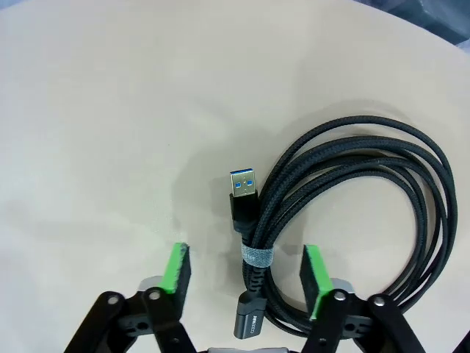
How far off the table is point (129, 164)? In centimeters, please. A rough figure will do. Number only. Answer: 0
